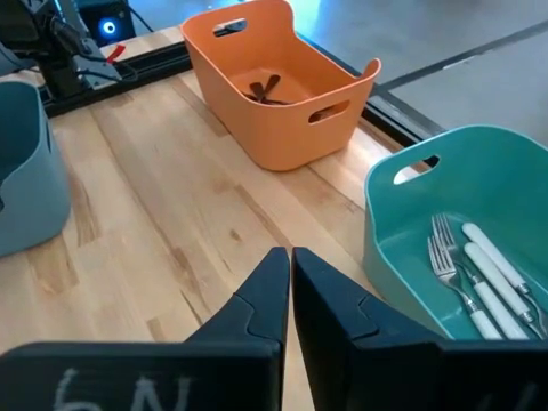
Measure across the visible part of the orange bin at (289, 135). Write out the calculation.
Real span ≈ 29.3 cm
Edge pixels: (181, 26), (352, 134)
Span in the image = √((352 - 181)² + (134 - 26)²) = 202 px
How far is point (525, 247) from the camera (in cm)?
38.6
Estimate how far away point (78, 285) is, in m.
0.398
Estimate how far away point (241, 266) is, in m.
0.407
